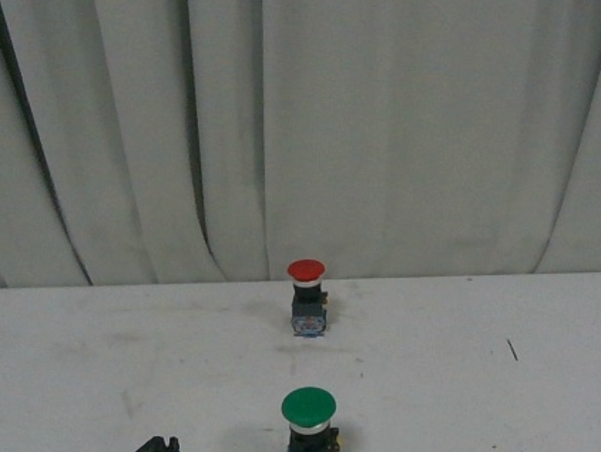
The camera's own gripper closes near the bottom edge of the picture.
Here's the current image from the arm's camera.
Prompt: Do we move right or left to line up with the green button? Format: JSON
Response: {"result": "left"}

